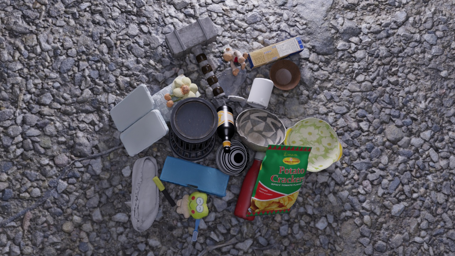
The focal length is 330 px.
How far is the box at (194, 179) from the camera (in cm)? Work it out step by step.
Opposite edges: (163, 167), (227, 185)
True size parallel to the image plane ≈ 23.2 cm
Size in the image = sqrt((227 - 163)^2 + (185 - 167)^2) = 66 px
Distance = focal length * true size / size in the image = 330 * 23.2 / 66 = 116.0 cm
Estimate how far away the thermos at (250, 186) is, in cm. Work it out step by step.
Opposite edges: (257, 151), (245, 219)
True size parallel to the image plane ≈ 23.8 cm
Size in the image = sqrt((257 - 245)^2 + (219 - 151)^2) = 69 px
Distance = focal length * true size / size in the image = 330 * 23.8 / 69 = 113.8 cm
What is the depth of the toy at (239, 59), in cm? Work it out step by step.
Opposite edges: (222, 57), (245, 64)
True size parallel to the image plane ≈ 8.9 cm
Size in the image = sqrt((245 - 222)^2 + (64 - 57)^2) = 24 px
Distance = focal length * true size / size in the image = 330 * 8.9 / 24 = 122.4 cm
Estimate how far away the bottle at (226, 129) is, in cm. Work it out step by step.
Opposite edges: (225, 105), (225, 153)
True size parallel to the image plane ≈ 16.2 cm
Size in the image = 153 - 105 = 48 px
Distance = focal length * true size / size in the image = 330 * 16.2 / 48 = 111.4 cm
